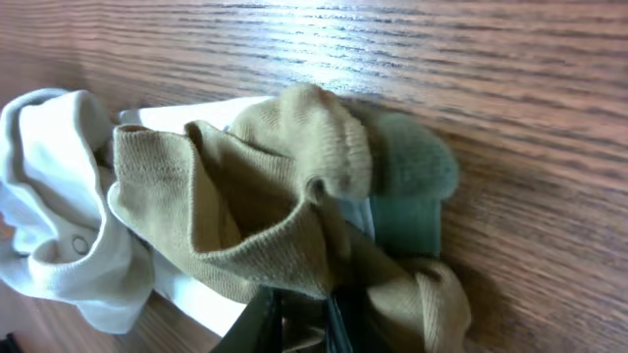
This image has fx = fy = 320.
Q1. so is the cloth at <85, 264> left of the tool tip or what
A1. Yes

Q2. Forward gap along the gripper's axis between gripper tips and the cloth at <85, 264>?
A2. Roughly 24 millimeters

